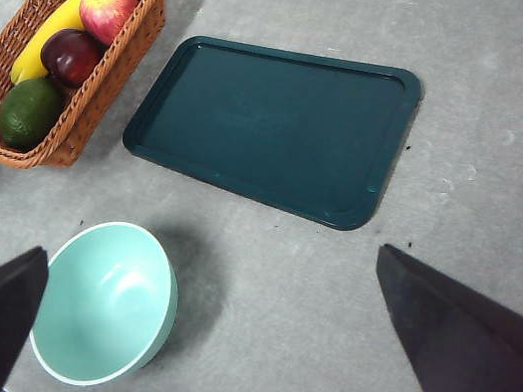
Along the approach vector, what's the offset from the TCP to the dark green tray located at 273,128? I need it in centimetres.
30.2cm ahead.
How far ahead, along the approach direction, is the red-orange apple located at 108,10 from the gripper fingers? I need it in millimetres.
417mm.
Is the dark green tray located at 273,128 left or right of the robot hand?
Right.
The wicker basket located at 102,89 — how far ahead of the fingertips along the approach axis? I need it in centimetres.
About 37.4cm along the axis.
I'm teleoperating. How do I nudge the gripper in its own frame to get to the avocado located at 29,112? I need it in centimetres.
Go 19.1cm left, 6.0cm down and 35.0cm forward.
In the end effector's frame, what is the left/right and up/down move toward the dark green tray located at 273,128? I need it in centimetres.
You'd move 5.8cm right and 6.2cm down.
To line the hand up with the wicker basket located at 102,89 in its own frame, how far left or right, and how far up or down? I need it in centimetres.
Move 11.9cm left and 4.0cm down.
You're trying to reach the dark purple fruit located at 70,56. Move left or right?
Confirmed: left.
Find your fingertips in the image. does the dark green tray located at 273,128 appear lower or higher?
In the image, the dark green tray located at 273,128 appears higher than the fingertips.
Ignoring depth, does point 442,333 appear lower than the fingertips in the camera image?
Yes.
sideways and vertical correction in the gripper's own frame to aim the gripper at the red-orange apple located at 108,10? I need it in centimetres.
Shift 11.5cm left and 3.8cm up.
